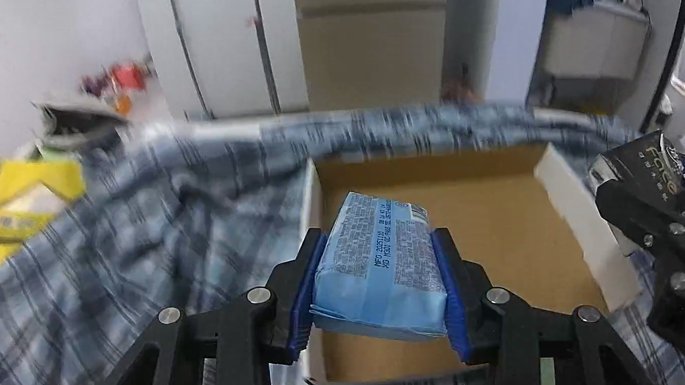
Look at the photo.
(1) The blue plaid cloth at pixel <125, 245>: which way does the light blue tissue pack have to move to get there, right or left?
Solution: Left
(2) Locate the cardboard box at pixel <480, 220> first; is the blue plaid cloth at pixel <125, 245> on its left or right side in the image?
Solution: Left
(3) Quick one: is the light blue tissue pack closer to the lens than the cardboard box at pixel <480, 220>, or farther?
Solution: Closer
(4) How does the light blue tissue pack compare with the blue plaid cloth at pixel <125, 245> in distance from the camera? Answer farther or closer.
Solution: Closer
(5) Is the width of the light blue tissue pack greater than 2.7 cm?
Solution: Yes
